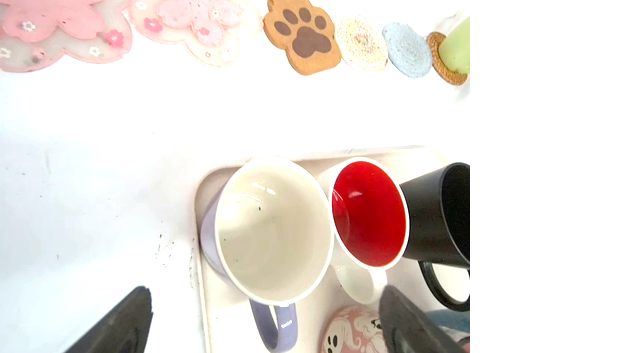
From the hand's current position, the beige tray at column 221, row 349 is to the left.
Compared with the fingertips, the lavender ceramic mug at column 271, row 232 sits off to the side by 0.3 in right.
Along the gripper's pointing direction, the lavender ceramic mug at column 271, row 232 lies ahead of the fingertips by 5.2 in.
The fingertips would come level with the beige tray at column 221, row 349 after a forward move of 2.3 in.
